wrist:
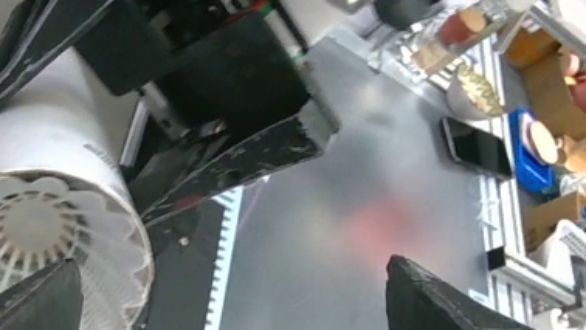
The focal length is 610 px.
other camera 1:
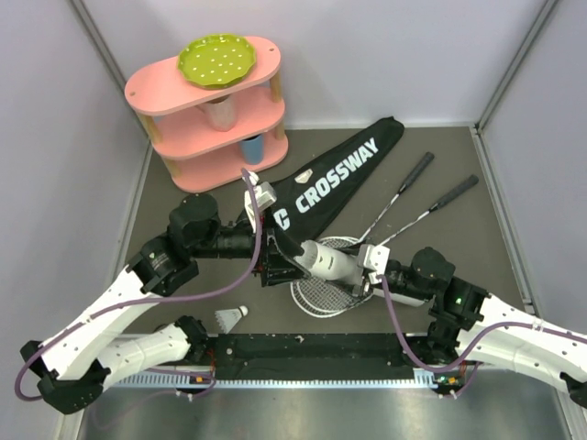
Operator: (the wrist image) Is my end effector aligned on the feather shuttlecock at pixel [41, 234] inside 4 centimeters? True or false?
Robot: False
